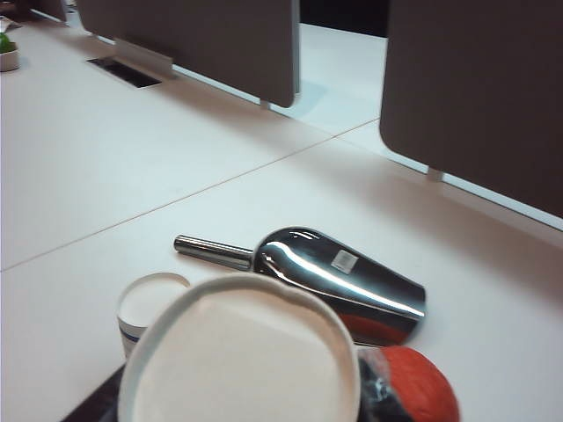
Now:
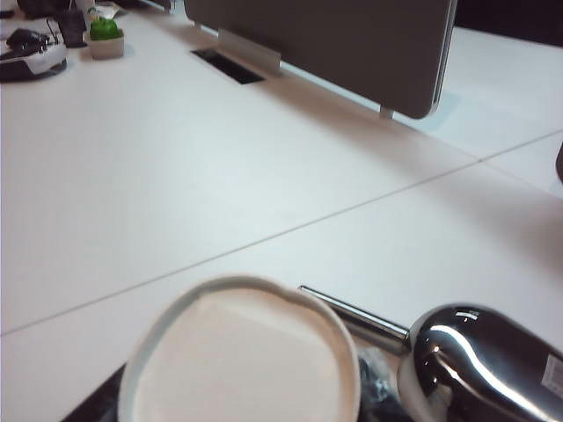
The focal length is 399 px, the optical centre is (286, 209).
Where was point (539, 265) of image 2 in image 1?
[362, 203]
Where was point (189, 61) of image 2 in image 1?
[87, 69]
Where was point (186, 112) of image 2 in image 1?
[84, 116]
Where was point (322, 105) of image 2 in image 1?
[212, 101]
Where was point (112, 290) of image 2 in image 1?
[21, 261]
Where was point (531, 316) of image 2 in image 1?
[350, 236]
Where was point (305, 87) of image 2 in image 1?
[198, 87]
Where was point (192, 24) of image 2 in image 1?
[89, 34]
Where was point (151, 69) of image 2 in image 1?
[48, 79]
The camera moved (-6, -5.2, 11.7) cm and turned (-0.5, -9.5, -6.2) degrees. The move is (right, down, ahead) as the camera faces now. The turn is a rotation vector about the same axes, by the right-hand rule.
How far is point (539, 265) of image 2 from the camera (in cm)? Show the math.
In image 1: (362, 203)
Lens distortion: small
Corrected for the turn = (362, 203) rotated by (0.5, 9.5, 6.2) degrees = (434, 211)
Parallax in x = 434 − 539 = -105 px
Pixels from centre = 434 − 286 = 148 px
Depth = (focal length × move right − pixels from centre × move ahead) ÷ parallax = (399 × (-6) − 148 × 11.7) ÷ (-105) = (-2394 − 1731.6) ÷ (-105) = -4125.6 ÷ (-105) = 39.3 cm
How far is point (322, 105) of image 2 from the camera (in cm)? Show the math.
In image 1: (212, 101)
Lens distortion: small
Corrected for the turn = (212, 101) rotated by (0.5, 9.5, 6.2) degrees = (291, 95)
Parallax in x = 291 − 322 = -31 px
Pixels from centre = 291 − 286 = 5 px
Depth = (focal length × move right − pixels from centre × move ahead) ÷ parallax = (399 × (-6) − 5 × 11.7) ÷ (-31) = (-2394 − 58.5) ÷ (-31) = -2452.5 ÷ (-31) = 79.1 cm
